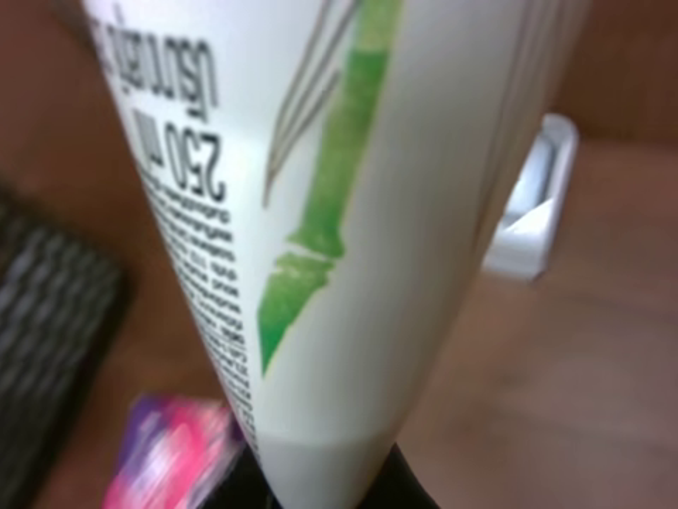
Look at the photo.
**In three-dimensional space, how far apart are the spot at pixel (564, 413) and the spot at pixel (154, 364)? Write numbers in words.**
Forty-three centimetres

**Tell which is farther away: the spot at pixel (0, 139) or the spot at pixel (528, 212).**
The spot at pixel (0, 139)

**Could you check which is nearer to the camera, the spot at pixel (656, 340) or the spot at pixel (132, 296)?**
The spot at pixel (656, 340)

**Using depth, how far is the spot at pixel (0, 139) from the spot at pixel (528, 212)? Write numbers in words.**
Ninety-two centimetres

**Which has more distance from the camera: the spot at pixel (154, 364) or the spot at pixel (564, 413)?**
The spot at pixel (154, 364)

